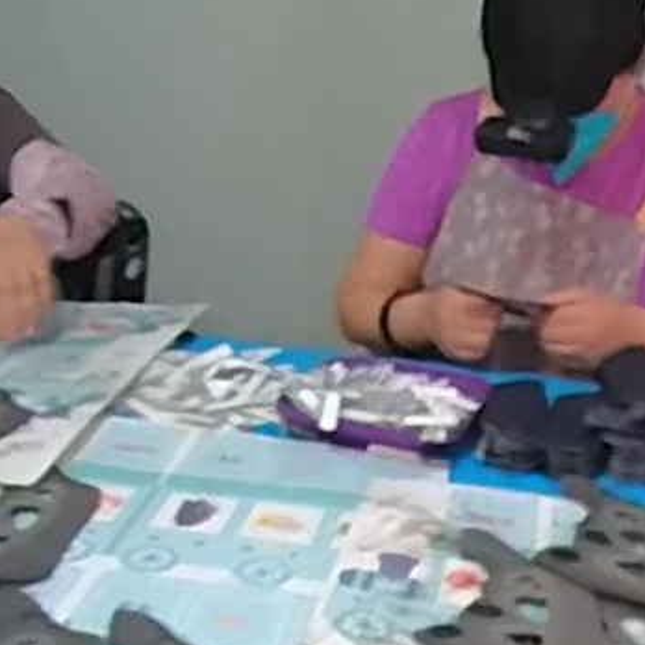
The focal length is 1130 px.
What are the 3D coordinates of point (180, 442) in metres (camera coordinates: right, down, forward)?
(-0.129, 0.110, 1.037)

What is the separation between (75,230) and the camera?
4.834 ft

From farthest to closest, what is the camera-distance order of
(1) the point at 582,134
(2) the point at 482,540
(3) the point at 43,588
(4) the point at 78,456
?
(1) the point at 582,134 > (4) the point at 78,456 > (2) the point at 482,540 > (3) the point at 43,588

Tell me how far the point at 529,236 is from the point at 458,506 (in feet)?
2.03

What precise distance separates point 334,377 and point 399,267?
0.46 meters

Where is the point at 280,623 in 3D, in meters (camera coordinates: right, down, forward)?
(-0.028, 0.201, 0.746)

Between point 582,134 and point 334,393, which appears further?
point 582,134

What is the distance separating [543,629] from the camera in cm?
74.5

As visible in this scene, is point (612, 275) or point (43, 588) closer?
point (43, 588)

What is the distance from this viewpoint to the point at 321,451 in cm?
106.4

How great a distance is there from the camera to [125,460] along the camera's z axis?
0.98m

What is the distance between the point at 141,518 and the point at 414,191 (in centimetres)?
78.2

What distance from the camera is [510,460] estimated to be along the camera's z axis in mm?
1019

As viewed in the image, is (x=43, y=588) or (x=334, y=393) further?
(x=334, y=393)

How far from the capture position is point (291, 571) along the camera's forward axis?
81.7cm

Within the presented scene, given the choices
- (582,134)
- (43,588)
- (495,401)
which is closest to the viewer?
(43,588)

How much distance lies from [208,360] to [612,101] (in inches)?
21.73

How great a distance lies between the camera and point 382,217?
1.55 metres

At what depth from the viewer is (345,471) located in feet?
3.30

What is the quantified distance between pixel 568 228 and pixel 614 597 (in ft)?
2.44

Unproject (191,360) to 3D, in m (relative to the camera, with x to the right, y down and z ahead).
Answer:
(-0.138, 0.041, 1.208)

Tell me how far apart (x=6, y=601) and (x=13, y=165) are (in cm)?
102.6

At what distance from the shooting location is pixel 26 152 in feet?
5.49
